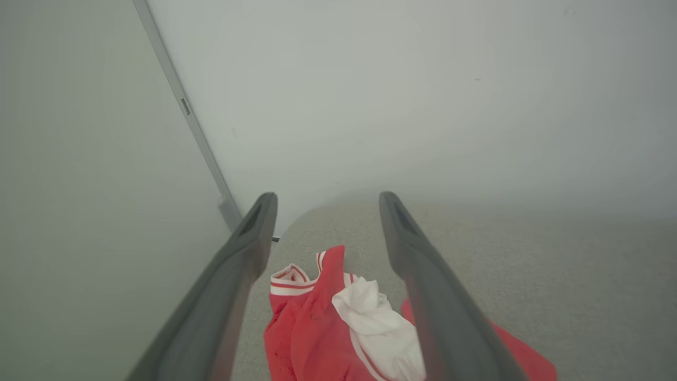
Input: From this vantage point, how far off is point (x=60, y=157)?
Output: 37.7 centimeters
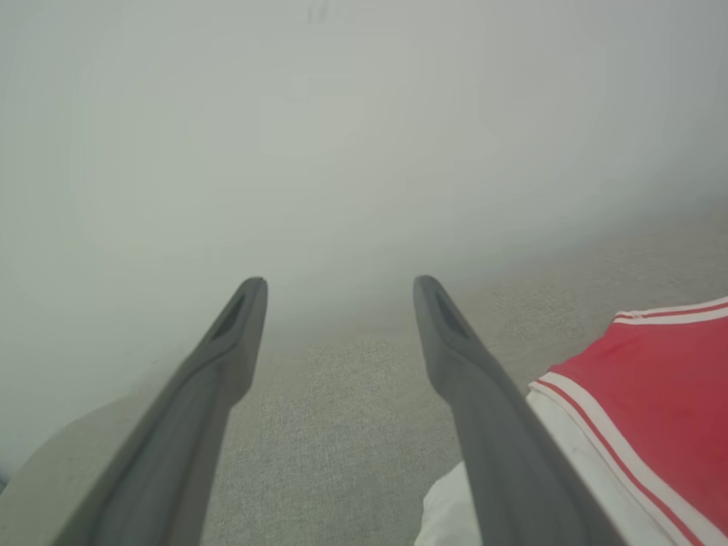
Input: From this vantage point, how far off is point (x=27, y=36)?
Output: 30.3 centimeters
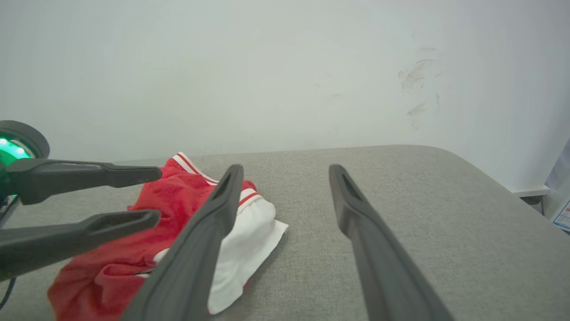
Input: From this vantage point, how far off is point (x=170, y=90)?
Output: 54.1 centimeters
